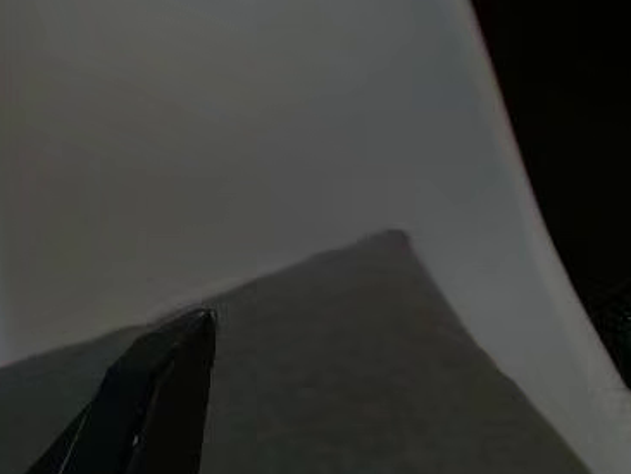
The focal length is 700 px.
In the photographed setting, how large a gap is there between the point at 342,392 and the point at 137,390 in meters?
0.334

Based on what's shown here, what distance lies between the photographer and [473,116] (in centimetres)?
48.4

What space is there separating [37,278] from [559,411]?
362 millimetres

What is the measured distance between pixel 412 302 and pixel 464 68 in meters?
0.165

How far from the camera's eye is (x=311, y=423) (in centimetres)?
39.2

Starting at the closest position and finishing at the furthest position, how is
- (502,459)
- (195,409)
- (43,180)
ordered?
(195,409) → (502,459) → (43,180)

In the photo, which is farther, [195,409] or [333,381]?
[333,381]

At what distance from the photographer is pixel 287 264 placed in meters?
0.527

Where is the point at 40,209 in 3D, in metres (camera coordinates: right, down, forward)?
(-0.183, -0.018, 0.480)

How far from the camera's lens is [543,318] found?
1.627 ft

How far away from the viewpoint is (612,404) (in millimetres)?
448

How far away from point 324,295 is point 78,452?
411 millimetres

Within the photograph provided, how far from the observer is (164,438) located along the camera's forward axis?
8.6cm

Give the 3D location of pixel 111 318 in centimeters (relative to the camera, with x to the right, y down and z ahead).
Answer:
(-14.3, 5.7, 50.4)

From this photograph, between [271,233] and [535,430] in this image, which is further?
[271,233]

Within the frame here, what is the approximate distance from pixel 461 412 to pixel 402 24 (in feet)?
0.830

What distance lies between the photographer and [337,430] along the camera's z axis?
0.387 metres

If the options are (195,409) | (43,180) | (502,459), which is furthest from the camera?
(43,180)

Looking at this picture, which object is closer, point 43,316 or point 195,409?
point 195,409

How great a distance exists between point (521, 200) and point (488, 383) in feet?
0.490

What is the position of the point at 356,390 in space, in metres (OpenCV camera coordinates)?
(0.024, 0.090, 0.408)

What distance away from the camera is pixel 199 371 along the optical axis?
0.341 feet

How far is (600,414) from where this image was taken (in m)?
0.445
